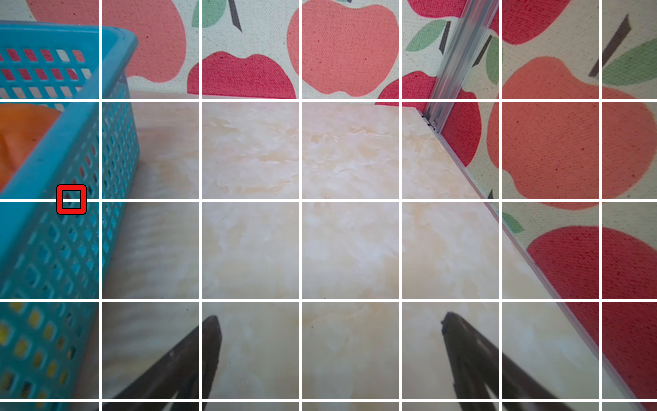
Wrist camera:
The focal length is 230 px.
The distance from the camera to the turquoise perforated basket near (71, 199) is 5.0 inches.
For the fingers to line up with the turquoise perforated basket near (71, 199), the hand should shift 5.6 inches to the left.
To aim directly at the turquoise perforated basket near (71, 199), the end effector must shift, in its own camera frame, up.
